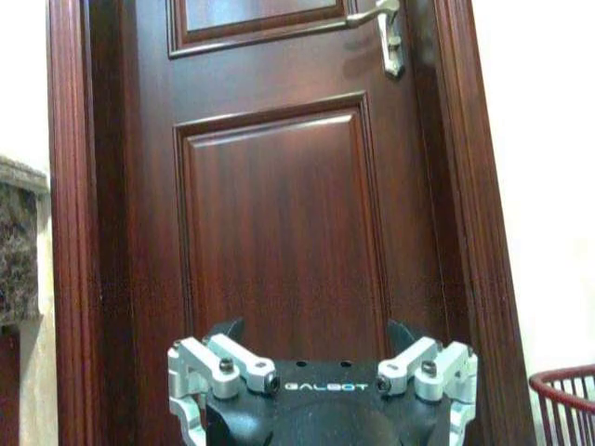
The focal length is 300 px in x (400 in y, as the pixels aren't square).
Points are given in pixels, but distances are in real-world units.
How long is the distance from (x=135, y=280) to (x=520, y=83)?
0.886m

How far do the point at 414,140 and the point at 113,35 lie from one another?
735mm

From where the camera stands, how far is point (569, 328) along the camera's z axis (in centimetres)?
56.6

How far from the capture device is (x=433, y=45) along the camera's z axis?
2.061 ft

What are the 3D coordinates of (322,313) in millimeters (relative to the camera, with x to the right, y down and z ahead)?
(44, 149, 686)

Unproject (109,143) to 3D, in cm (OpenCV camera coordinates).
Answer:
(-42.7, -13.7, 66.2)

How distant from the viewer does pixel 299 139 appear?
718 mm

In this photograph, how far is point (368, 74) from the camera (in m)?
0.724

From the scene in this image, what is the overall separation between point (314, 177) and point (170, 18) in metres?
0.470

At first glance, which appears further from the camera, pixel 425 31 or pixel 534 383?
pixel 425 31

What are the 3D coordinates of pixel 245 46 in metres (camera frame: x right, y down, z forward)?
(-0.139, -0.330, 0.738)

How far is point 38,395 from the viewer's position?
571mm

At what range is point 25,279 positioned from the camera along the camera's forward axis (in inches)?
21.82

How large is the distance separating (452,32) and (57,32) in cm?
81.1

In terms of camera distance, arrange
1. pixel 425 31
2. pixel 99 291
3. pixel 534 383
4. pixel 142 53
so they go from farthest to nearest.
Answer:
pixel 142 53 → pixel 425 31 → pixel 99 291 → pixel 534 383

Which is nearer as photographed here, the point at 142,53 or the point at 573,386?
the point at 573,386

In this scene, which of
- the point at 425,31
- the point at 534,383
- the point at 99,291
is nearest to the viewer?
the point at 534,383

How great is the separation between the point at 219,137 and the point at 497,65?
614 millimetres

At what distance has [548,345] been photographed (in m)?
0.566

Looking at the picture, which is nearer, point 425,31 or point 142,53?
point 425,31

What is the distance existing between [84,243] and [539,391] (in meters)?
0.833

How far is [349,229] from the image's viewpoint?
70.0 centimetres

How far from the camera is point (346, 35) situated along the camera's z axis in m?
0.734
